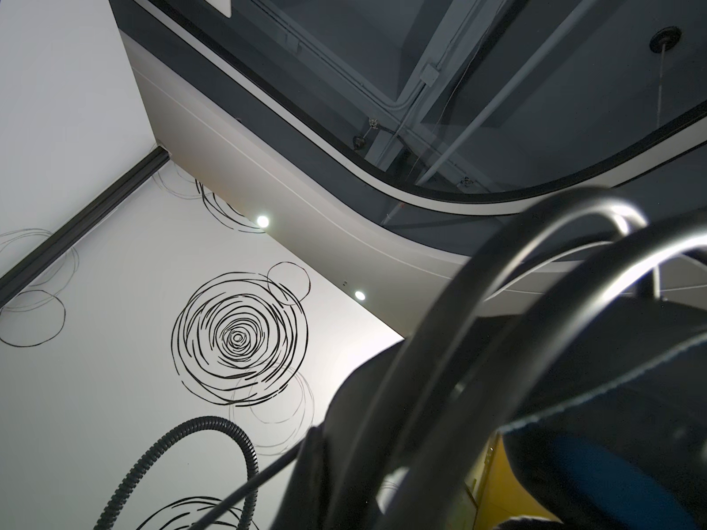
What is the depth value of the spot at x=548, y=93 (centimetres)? 185.3 cm
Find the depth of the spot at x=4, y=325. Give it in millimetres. 558 mm
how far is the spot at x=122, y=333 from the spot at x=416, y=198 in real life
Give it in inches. 65.4 in
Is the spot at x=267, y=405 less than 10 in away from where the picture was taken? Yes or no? No
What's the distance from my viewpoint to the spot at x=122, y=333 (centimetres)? 62.8 cm
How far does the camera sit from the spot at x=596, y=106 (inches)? 70.9 in
